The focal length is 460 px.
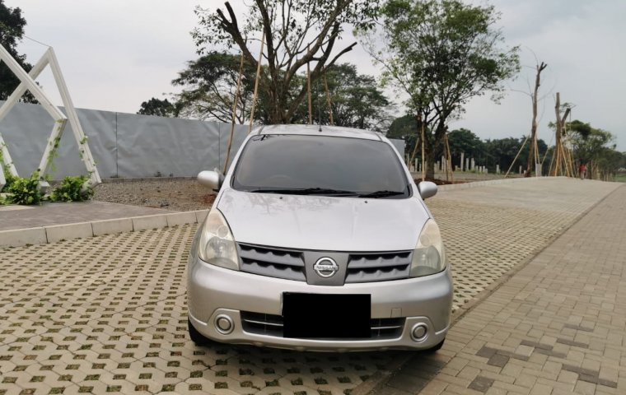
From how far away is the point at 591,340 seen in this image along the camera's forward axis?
3.67 meters

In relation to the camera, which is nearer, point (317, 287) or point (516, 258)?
point (317, 287)

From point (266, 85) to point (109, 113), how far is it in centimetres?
569

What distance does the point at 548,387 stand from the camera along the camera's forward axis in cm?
288

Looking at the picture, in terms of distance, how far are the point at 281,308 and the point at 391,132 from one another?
155 feet

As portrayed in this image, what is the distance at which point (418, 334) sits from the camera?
266 centimetres

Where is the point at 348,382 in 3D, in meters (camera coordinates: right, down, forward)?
(0.22, 1.14, 2.86)

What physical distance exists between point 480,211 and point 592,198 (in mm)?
8581

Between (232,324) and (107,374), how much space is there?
0.90m

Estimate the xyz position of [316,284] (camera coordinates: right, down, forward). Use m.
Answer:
(0.02, 0.47, 2.52)

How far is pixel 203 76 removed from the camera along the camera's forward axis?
3506 centimetres

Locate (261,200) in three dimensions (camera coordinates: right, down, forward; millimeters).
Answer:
(-346, 19, 3104)

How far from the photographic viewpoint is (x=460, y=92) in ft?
68.7

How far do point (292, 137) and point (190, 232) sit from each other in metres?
4.15

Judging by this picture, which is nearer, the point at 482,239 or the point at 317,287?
the point at 317,287

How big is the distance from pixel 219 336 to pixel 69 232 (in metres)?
4.96

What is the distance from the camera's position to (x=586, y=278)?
5.61m

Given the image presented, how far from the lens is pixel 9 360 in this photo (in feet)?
9.58

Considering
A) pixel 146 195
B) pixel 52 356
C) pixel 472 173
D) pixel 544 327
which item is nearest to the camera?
pixel 52 356

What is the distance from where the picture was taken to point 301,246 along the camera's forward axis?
2.59 metres

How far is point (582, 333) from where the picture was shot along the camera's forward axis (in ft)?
12.5

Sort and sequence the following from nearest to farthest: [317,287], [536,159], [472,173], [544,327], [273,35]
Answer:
[317,287] → [544,327] → [273,35] → [536,159] → [472,173]

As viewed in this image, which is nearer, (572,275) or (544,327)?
(544,327)
